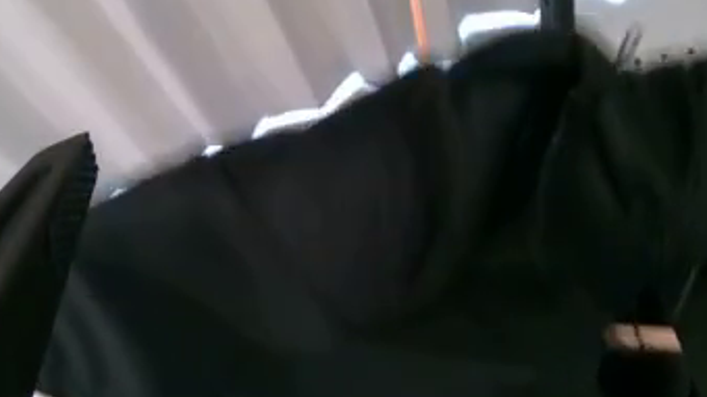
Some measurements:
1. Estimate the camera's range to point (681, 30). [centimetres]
150
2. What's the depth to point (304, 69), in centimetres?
148
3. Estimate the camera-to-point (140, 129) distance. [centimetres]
144
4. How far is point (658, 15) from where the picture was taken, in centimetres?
154
